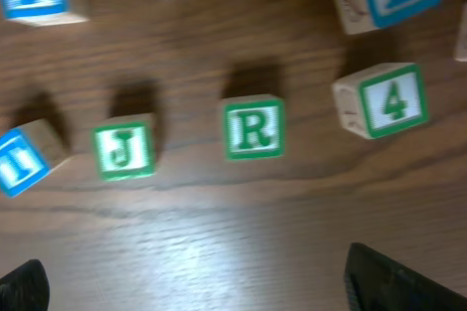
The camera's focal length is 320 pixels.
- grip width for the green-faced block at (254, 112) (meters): 0.031
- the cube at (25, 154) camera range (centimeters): 17.5
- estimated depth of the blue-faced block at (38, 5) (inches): 6.0
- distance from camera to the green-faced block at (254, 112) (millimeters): 162
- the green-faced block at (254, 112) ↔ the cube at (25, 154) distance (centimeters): 12.4
